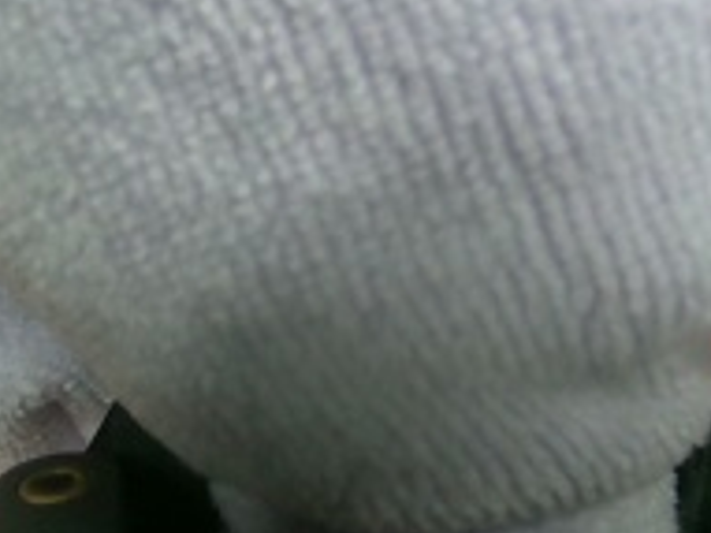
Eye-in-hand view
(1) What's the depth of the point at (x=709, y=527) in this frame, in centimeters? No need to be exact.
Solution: 8
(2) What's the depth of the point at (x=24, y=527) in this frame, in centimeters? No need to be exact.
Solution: 6
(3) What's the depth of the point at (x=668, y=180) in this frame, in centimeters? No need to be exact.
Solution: 5
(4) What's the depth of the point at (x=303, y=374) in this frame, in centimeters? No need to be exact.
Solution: 6
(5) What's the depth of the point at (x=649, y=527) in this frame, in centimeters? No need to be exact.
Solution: 7
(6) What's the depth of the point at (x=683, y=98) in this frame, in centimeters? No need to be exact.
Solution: 5
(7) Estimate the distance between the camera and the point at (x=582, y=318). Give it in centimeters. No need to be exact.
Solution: 5
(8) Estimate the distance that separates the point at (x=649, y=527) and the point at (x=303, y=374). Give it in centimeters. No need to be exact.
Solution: 4
